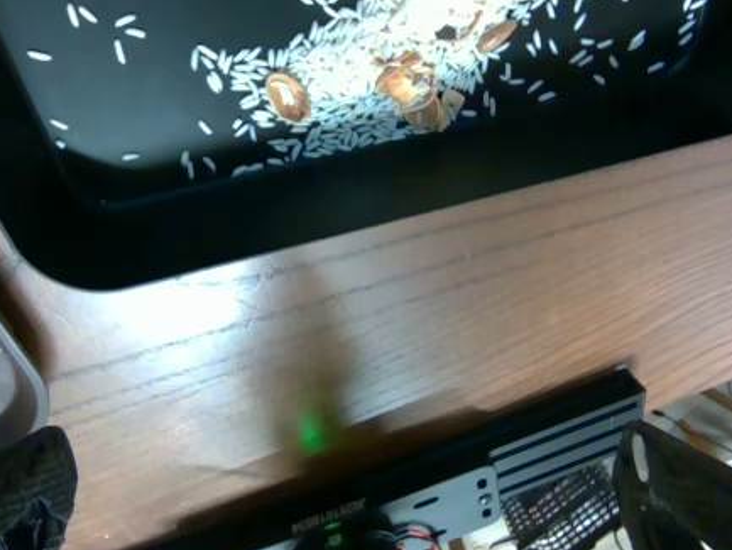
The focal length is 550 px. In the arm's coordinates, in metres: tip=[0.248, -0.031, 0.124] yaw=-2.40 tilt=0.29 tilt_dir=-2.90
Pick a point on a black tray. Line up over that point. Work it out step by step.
Black tray: at (114, 225)
Going straight down, the gripper lands at: (242, 177)
Error right in the picture: about -0.048 m
Error up in the picture: about -0.012 m
Picture right, in the arm's axes = (cos(yaw), sin(yaw)) = (cos(-2.40), sin(-2.40)) = (-0.737, -0.675)
Picture up, in the arm's axes = (-sin(yaw), cos(yaw)) = (0.675, -0.737)
Move = error right * picture right + error up * picture up = -0.048 * (-0.737, -0.675) + (-0.012) * (0.675, -0.737) = (0.027, 0.041) m
New position = tip + move = (0.248, -0.031) + (0.027, 0.041) = (0.275, 0.010) m
Distance to move = sqrt(0.027^2 + 0.041^2) = 0.049 m
Lined up before the move (within 0.02 m)? 0.049 >= 0.02, so no
